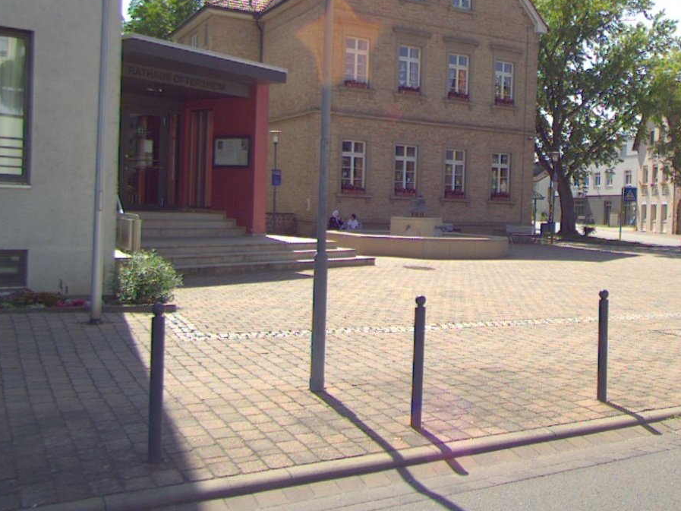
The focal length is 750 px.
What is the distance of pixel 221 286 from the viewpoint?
11866 mm

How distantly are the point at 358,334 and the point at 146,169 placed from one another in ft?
44.5

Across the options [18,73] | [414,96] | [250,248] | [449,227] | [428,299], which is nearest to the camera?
[18,73]

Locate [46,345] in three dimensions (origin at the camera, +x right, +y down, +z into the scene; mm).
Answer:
(-2702, 790, 7344)

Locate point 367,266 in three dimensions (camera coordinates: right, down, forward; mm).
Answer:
(613, 225, 15799)

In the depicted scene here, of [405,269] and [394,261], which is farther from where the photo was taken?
[394,261]

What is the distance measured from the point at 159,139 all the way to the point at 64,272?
9.07 meters

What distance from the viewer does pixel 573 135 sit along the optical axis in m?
39.5

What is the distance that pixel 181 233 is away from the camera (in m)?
16.0

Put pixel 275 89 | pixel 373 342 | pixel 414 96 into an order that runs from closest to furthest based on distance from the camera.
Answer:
pixel 373 342
pixel 414 96
pixel 275 89

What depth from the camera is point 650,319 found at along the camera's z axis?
10.2 metres

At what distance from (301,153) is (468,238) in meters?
10.7

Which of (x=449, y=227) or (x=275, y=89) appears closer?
(x=449, y=227)

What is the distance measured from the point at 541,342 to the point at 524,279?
22.4 ft

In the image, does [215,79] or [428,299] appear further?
[215,79]

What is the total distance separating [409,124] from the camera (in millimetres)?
31666

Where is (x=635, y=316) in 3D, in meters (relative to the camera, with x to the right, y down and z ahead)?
(4.24, 0.84, 10.40)

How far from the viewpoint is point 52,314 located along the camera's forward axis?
8829mm

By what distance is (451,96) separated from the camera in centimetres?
3230

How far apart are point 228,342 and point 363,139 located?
23.8 meters

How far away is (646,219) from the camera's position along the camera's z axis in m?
64.6

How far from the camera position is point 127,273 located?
9.88 metres

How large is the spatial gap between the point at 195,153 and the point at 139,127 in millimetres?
1445
